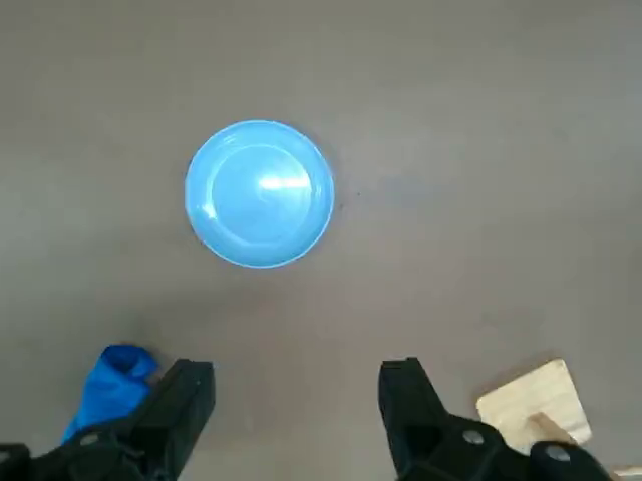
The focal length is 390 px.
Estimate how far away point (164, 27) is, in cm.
50.5
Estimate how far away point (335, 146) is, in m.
0.548
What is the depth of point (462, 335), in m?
0.606
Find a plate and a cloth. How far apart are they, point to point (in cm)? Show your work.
Plate: pixel (261, 193), depth ≈ 53.9 cm
Cloth: pixel (108, 388), depth ≈ 50.8 cm
Gap in the image plane ≈ 32.7 cm
Depth gap = 53.9 - 50.8 = 3.1 cm
Straight-line distance = √(gap in the image plane² + depth gap²) = √(32.7² + 3.1²) = 32.8 cm
